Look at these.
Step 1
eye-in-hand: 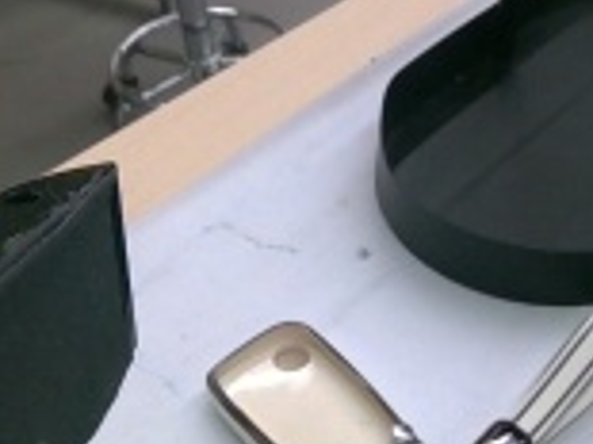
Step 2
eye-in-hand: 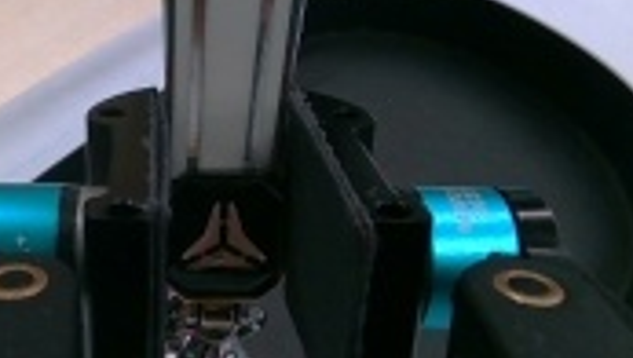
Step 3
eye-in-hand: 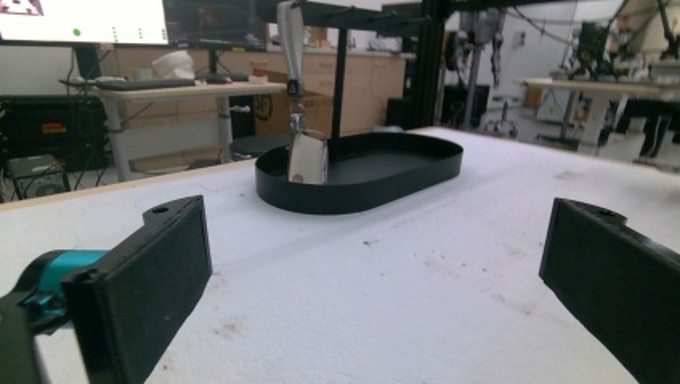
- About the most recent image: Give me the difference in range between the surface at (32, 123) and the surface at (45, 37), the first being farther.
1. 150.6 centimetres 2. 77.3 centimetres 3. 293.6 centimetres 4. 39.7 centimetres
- 2.
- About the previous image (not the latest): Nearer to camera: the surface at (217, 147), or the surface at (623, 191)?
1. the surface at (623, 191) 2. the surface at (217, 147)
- 2.
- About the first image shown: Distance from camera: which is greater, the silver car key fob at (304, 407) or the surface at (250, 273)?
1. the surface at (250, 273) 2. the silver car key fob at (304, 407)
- 1.
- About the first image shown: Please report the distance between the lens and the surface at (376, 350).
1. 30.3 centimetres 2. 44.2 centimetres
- 1.
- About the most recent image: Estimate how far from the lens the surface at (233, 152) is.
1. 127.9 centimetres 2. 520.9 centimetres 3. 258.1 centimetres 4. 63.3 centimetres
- 1.
